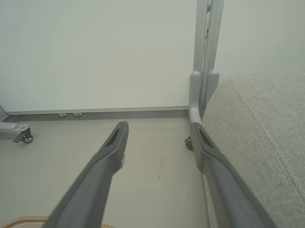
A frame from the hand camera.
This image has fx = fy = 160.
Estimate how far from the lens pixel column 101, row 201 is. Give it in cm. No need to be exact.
7 cm

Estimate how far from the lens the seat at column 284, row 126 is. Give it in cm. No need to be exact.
18 cm

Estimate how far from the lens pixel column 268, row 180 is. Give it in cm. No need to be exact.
16 cm

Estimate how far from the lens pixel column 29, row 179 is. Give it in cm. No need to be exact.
54 cm

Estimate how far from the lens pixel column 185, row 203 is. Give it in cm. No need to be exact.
44 cm

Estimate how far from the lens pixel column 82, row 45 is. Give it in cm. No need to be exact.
56 cm

